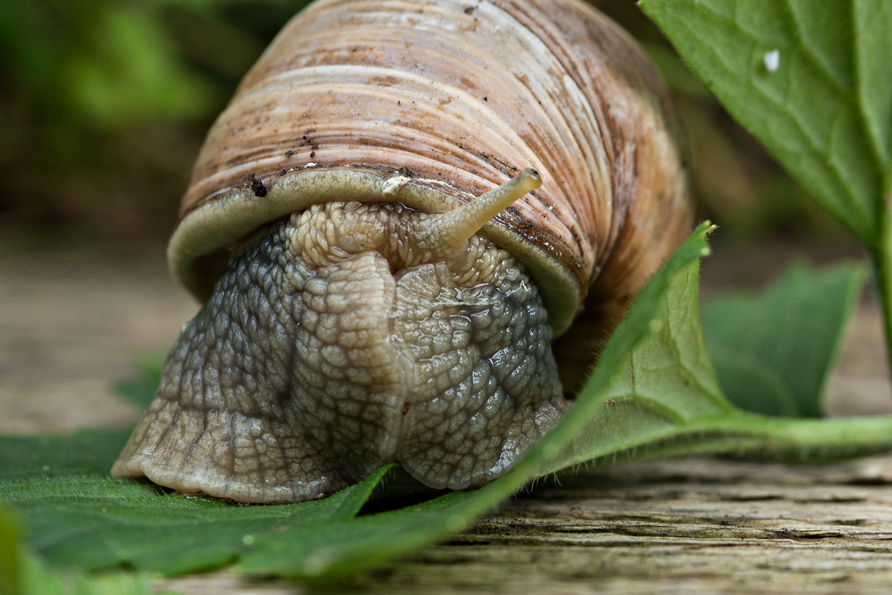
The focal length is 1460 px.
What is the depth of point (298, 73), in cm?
10.7
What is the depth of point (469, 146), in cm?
10.3
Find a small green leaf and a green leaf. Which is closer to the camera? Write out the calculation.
Small green leaf: at (783, 339), depth ~ 13.1 cm
Green leaf: at (331, 522), depth ~ 9.0 cm
Comparison: 9.0 < 13.1
Answer: green leaf
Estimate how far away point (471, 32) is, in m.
0.108
